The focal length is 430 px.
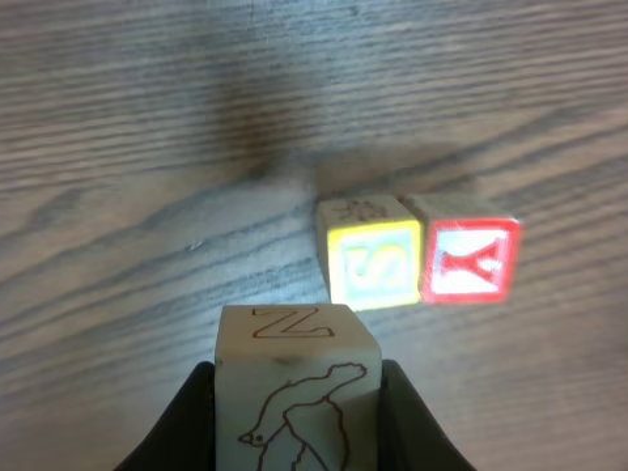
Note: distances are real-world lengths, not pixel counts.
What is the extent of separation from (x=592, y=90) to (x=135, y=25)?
6.26 inches

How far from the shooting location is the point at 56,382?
17.5 centimetres

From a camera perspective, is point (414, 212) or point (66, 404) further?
point (66, 404)

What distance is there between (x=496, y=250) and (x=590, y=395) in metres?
0.122

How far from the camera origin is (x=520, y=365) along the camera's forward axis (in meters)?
0.197

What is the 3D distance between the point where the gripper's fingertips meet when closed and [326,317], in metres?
0.020

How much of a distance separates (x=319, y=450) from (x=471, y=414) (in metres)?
0.143

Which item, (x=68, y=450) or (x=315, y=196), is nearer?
(x=315, y=196)

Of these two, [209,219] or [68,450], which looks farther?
[68,450]

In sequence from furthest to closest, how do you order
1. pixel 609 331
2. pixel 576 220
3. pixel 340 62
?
pixel 609 331, pixel 576 220, pixel 340 62

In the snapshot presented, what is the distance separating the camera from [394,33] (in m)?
0.142

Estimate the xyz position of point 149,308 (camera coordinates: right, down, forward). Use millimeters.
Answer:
(-66, 29, 168)

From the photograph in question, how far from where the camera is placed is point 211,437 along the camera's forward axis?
0.084 metres

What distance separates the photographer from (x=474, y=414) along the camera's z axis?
0.672 feet

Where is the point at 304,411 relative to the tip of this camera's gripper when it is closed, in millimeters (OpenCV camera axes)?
(4, 2, -8)

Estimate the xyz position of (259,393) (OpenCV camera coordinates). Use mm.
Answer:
(-11, 32, 85)

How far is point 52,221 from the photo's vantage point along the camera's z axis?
0.496ft

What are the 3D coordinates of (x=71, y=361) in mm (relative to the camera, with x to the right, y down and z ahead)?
(-102, 53, 173)

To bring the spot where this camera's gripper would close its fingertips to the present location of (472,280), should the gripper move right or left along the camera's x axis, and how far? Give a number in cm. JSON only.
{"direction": "right", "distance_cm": 5.9}

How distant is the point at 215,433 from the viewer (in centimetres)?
8.5

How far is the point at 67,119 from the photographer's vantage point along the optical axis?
0.458ft

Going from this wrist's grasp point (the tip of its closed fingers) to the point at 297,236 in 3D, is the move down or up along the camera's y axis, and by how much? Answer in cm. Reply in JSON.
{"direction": "up", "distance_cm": 3.4}

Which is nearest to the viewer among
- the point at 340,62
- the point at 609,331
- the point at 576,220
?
the point at 340,62

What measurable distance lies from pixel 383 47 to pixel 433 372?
138mm

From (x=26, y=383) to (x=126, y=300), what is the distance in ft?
0.203

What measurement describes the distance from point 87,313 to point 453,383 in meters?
0.162

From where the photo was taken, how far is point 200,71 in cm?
13.9
